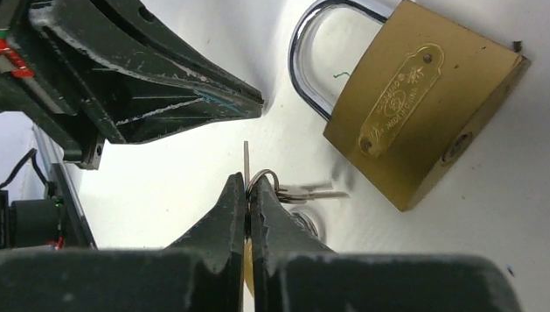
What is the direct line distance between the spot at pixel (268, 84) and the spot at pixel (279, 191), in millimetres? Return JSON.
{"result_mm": 62}
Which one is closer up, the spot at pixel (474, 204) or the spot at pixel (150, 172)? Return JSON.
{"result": "spot at pixel (474, 204)"}
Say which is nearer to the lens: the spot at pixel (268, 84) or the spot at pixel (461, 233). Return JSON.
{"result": "spot at pixel (461, 233)"}
